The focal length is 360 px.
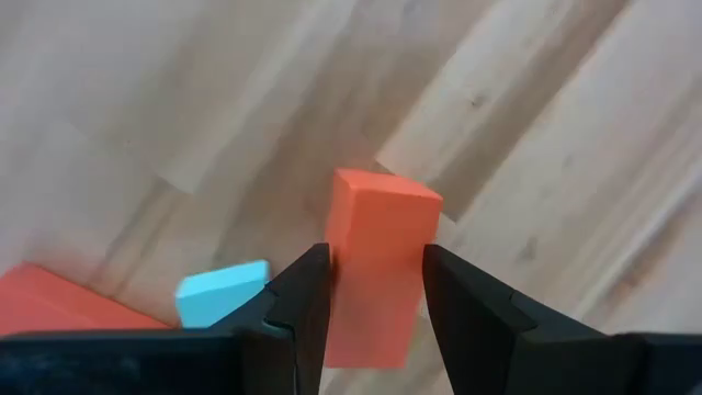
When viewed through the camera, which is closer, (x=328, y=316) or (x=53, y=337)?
(x=53, y=337)

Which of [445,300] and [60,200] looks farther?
[60,200]

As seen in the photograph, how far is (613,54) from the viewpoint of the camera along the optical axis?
14.0 centimetres

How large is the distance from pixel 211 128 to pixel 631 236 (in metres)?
0.19

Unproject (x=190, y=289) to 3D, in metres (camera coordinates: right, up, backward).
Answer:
(-0.055, -0.030, -0.118)

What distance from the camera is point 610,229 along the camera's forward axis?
162 millimetres

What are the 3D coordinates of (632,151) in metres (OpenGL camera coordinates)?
(0.122, 0.021, -0.154)

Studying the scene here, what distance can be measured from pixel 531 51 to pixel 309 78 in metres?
0.08

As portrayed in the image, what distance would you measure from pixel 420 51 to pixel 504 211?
7.3cm

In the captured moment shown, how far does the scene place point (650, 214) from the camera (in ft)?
0.54

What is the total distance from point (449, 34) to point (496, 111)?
3.4 centimetres

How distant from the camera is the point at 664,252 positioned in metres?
0.17

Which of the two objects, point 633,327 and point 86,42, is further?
point 633,327

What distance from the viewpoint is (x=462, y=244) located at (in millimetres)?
148

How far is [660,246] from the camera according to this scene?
0.562 ft

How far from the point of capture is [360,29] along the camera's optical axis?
118 millimetres

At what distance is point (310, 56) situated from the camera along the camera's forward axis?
0.384 feet
